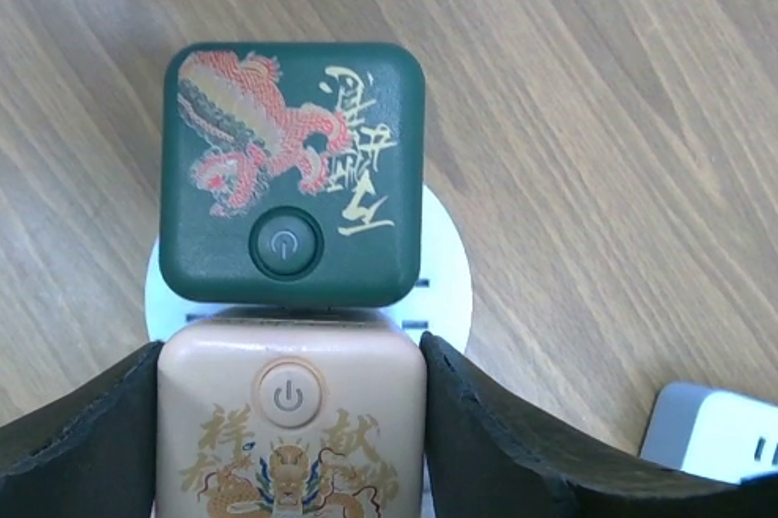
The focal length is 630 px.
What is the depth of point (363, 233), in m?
0.130
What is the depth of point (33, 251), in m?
0.215
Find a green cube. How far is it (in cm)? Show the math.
Pixel: (293, 155)
Endpoints: (288, 306), (295, 45)
Apparent size = sqrt((295 - 288)^2 + (306 - 45)^2) = 261 px
Real size: about 5.5 cm
Distance from the camera = focal length * real size / apparent size = 630 * 5.5 / 261 = 13.3 cm
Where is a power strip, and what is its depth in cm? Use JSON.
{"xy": [720, 435], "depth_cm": 20.4}
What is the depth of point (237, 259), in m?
0.130
